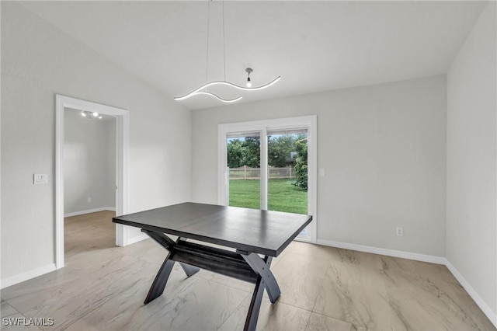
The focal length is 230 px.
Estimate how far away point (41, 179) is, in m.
2.62
